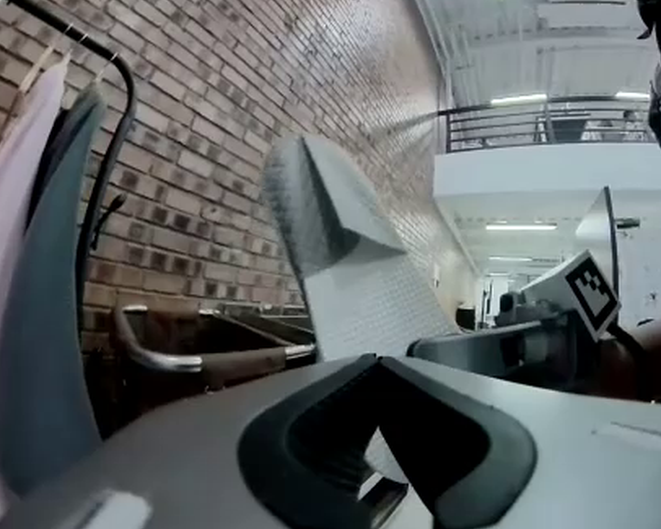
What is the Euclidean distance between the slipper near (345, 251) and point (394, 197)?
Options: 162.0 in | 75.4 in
75.4 in
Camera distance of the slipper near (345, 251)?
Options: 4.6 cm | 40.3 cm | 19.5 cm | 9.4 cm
19.5 cm
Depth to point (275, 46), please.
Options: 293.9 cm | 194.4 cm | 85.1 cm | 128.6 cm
85.1 cm
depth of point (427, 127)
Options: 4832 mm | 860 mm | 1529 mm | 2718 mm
2718 mm
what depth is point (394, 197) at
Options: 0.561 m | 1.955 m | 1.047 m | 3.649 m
1.955 m
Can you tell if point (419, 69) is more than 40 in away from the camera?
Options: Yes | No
Yes
